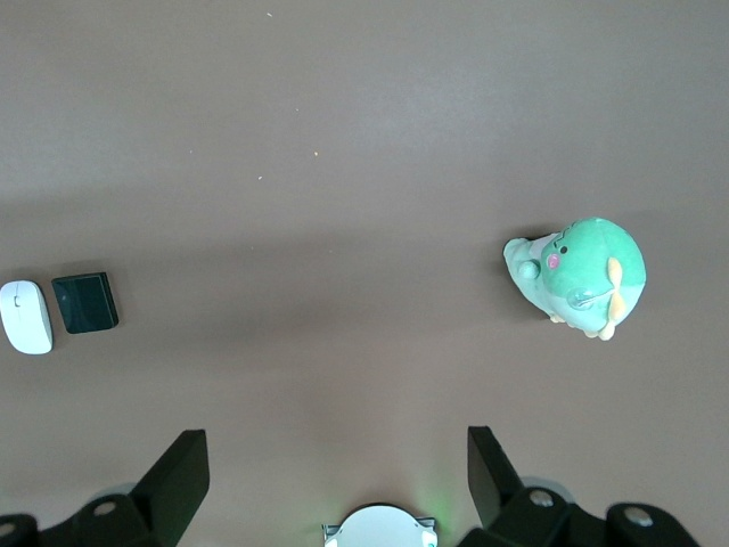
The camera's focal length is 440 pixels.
> Give the 3D distance separating pixel x=685, y=516 and pixel x=273, y=290.
Around 769 mm, point to point.
> Camera distance of pixel x=3, y=336?
Approximately 660 mm.
> Depth reading at pixel x=273, y=290?
Around 639 mm.
> Which is farther away in this picture, pixel x=669, y=76 or pixel x=711, y=390?
Pixel x=711, y=390 sits farther back.
> What's the z-distance of pixel x=685, y=516 from the camera?
About 726 mm.
> What distance is pixel x=475, y=261 from the camera at?
625 mm, roughly.
> Let me know whether pixel x=52, y=71 is farther from the camera than 230 mm.
yes
> How much is the distance from pixel x=52, y=71 to pixel x=669, y=76?
About 799 mm apart.
